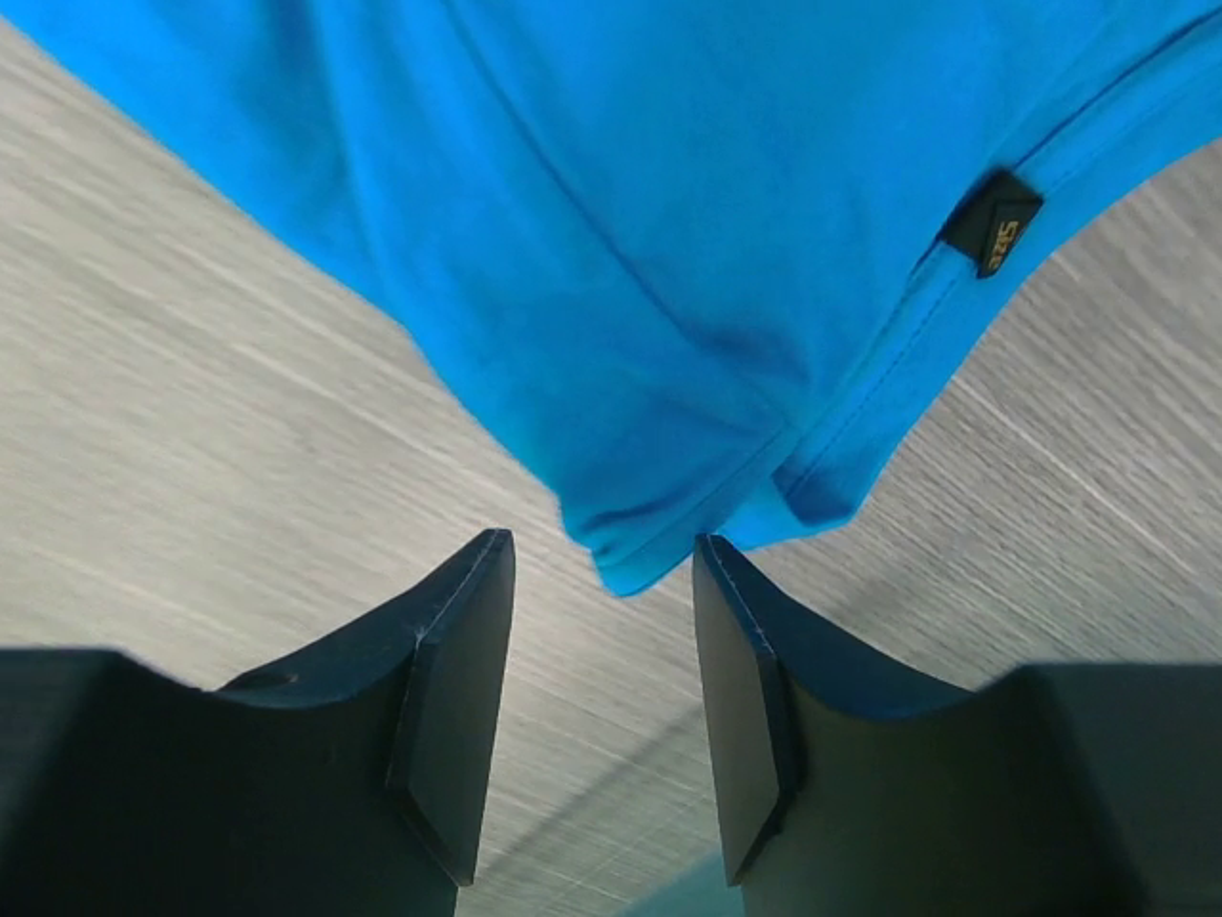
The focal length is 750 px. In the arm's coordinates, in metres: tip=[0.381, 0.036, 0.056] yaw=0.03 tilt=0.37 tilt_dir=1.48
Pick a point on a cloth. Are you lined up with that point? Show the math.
Cloth: at (646, 220)
Spot straight below the gripper: (597, 494)
Offset right in the image ≈ 0.010 m
Offset up in the image ≈ 0.059 m
Image right, in the arm's axes = (cos(yaw), sin(yaw)) = (cos(0.03), sin(0.03)) = (1.000, 0.030)
Image up, in the arm's axes = (-sin(yaw), cos(yaw)) = (-0.030, 1.000)
Move = offset right · image right + offset up · image up = 0.010 · (1.000, 0.030) + 0.059 · (-0.030, 1.000) = (0.008, 0.059) m
Goal = tip + move = (0.381, 0.036) + (0.008, 0.059) = (0.389, 0.095) m
Length of the move = √(0.008² + 0.059²) = 0.060 m
Lined up (within 0.02 m)? 0.060 ≥ 0.02, so no
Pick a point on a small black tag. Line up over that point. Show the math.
Small black tag: at (990, 220)
Spot straight below the gripper: (597, 494)
Offset right in the image ≈ 0.075 m
Offset up in the image ≈ 0.060 m
Image right, in the arm's axes = (cos(yaw), sin(yaw)) = (cos(0.03), sin(0.03)) = (1.000, 0.030)
Image up, in the arm's axes = (-sin(yaw), cos(yaw)) = (-0.030, 1.000)
Move = offset right · image right + offset up · image up = 0.075 · (1.000, 0.030) + 0.060 · (-0.030, 1.000) = (0.073, 0.062) m
Goal = tip + move = (0.381, 0.036) + (0.073, 0.062) = (0.454, 0.098) m
Length of the move = √(0.073² + 0.062²) = 0.096 m
Lined up before moving (within 0.02 m)? 0.096 ≥ 0.02, so no
